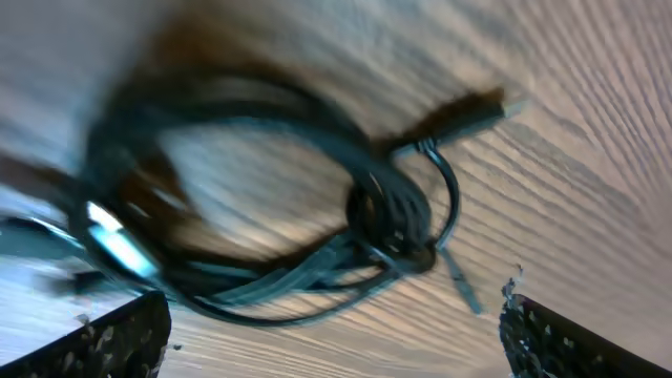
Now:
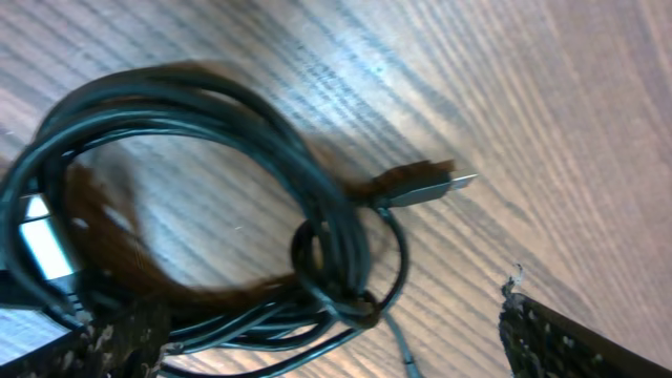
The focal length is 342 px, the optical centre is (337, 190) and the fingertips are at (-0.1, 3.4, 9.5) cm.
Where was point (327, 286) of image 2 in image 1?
[385, 242]
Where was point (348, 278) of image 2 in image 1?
[408, 234]
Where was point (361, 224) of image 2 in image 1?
[408, 167]
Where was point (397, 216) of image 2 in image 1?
[444, 155]
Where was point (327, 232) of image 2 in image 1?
[380, 195]
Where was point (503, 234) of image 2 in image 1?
[553, 151]
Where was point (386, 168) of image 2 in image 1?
[430, 108]
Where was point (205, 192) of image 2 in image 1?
[249, 164]
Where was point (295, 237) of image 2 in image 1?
[349, 199]
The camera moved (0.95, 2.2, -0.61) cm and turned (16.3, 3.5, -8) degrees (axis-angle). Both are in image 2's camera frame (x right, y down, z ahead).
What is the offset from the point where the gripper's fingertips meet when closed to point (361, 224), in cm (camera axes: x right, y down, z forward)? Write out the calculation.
Match in image 1: (408, 167)
Lens distortion: small
With the camera's turn undone = (408, 167) rotated by (-16.3, -3.5, 8) degrees = (384, 274)
Shift in y = 274 − 224 = 50 px
Pixels from centre = 274 − 190 = 84 px
Depth = (focal length × move down − pixels from centre × move ahead) ÷ shift = (342 × 2.2 − 84 × (-0.61)) ÷ 50 = (752.4 − (-51.24)) ÷ 50 = 803.64 ÷ 50 = 16.1 cm
Right of the camera = (x − centre x) × depth ÷ focal length = (361 − 337) × 16.1 ÷ 342 = 1.1 cm
Down from the camera = (y − centre y) × depth ÷ focal length = (224 − 190) × 16.1 ÷ 342 = 1.6 cm
Offset = (right, down, depth) − fingertips = (1.1, 1.6, 16.1) − (-0.1, 3.4, 9.5) = (1.2, -1.8, 6.6) cm
Would the fingertips close on that exact spot? no
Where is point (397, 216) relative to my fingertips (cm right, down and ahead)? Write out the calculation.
Match in image 1: (444, 155)
Lens distortion: small
With the camera's turn undone = (444, 155) rotated by (-16.3, -3.5, 8) degrees = (420, 267)
Shift in y = 267 − 216 = 51 px
Pixels from centre = 267 − 190 = 77 px
Depth = (focal length × move down − pixels from centre × move ahead) ÷ shift = (342 × 2.2 − 77 × (-0.61)) ÷ 51 = (752.4 − (-46.97)) ÷ 51 = 799.37 ÷ 51 = 15.7 cm
Right of the camera = (x − centre x) × depth ÷ focal length = (397 − 337) × 15.7 ÷ 342 = 2.8 cm
Down from the camera = (y − centre y) × depth ÷ focal length = (216 − 190) × 15.7 ÷ 342 = 1.2 cm
Offset = (right, down, depth) − fingertips = (2.8, 1.2, 15.7) − (-0.1, 3.4, 9.5) = (2.9, -2.2, 6.2) cm
Would the fingertips close on that exact spot? no
